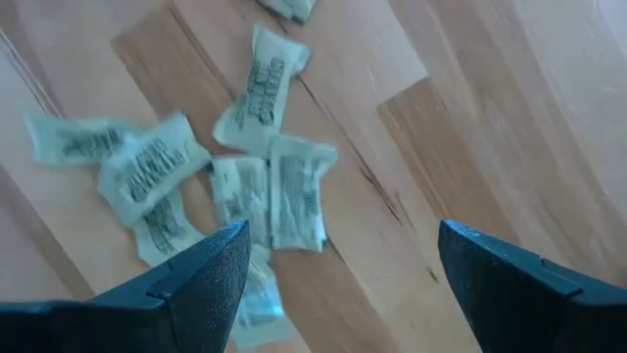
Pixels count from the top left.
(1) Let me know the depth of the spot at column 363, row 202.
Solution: 17.2 cm
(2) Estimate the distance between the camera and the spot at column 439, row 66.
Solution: 16.3 cm
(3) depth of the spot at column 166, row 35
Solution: 16.3 cm
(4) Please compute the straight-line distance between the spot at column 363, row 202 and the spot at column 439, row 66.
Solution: 8.0 cm
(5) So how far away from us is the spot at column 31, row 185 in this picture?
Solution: 17.4 cm
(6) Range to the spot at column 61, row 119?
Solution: 16.9 cm
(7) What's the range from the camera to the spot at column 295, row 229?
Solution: 16.9 cm
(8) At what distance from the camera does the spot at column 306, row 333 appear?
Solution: 18.2 cm
